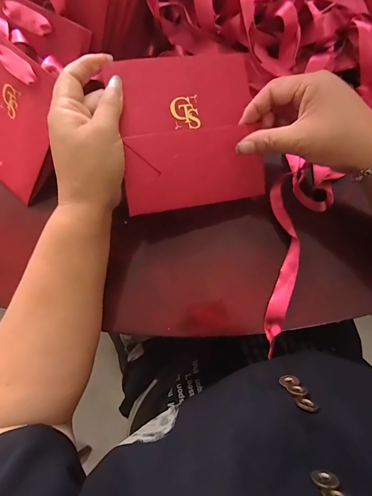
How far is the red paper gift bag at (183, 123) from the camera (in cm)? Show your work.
Endpoints: (170, 57), (198, 206)
True size ~ 14.5 cm
Size in the image = sqrt((198 - 170)**2 + (206 - 57)**2) = 152 px
Focal length ~ 300 px
Depth = focal length * true size / size in the image = 300 * 14.5 / 152 = 28.6 cm
